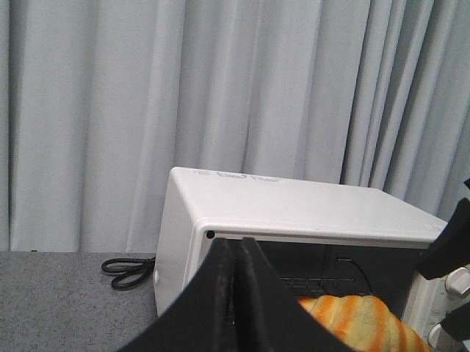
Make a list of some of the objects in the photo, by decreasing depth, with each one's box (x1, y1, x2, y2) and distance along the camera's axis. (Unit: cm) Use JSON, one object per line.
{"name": "gray curtain", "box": [0, 0, 470, 252], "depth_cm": 61.6}
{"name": "black power cord", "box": [101, 257, 155, 290], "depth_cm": 59.1}
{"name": "white toaster oven", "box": [153, 167, 466, 340], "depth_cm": 37.0}
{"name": "orange striped bread", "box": [299, 296, 430, 352], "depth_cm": 36.8}

